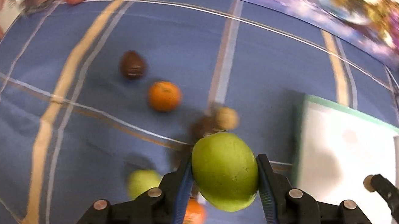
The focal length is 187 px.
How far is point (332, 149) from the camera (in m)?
0.233
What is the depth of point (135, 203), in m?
0.064
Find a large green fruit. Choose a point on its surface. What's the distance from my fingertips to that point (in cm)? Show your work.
Where the fingertips would meet: pixel (222, 155), depth ≈ 13.1 cm
Large green fruit: pixel (224, 172), depth ≈ 8.9 cm
Forward = object depth − fingertip depth = 8.9 − 13.1 = -4.2 cm
Right of the fingertips ≈ 0.1 cm
Down from the fingertips ≈ -0.2 cm
Total distance = √(forward² + right² + down²) = √((-4.2)² + 0.1² + (-0.2)²) = 4.2 cm
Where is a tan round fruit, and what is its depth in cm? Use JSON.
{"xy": [226, 118], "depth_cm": 20.7}
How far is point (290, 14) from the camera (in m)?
0.336
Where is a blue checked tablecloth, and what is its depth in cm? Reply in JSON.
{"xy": [250, 41], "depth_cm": 28.1}
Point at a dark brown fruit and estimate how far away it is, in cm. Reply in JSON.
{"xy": [132, 65], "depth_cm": 20.7}
